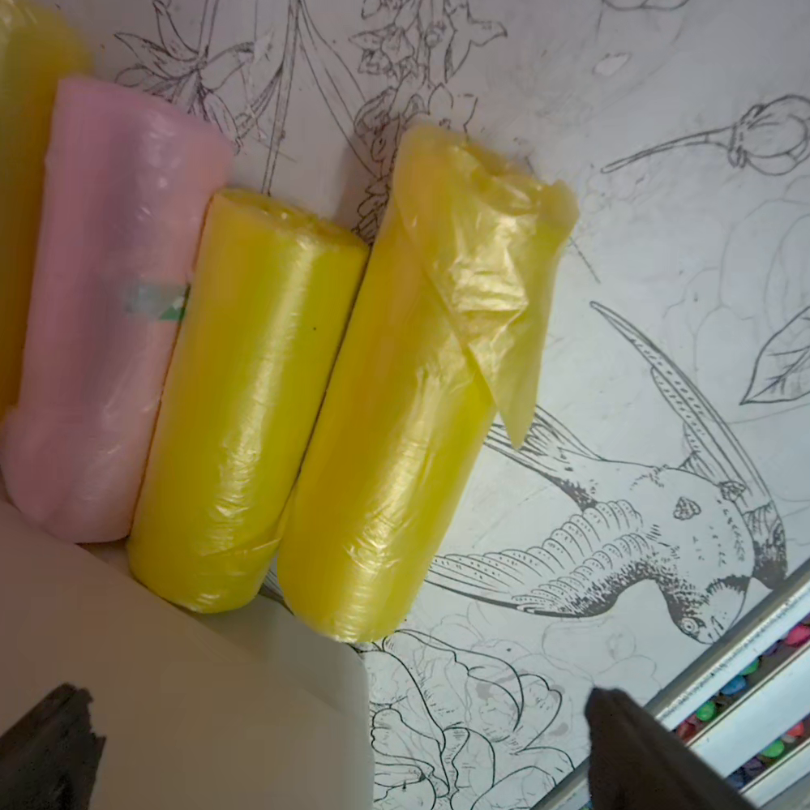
Which way should you move, and how far in each direction, so you point directly at the yellow roll at (x=446, y=332)?
3 cm right; 4 cm up
How far is the yellow roll at (x=446, y=332) from where the picture was taken?
around 14 cm
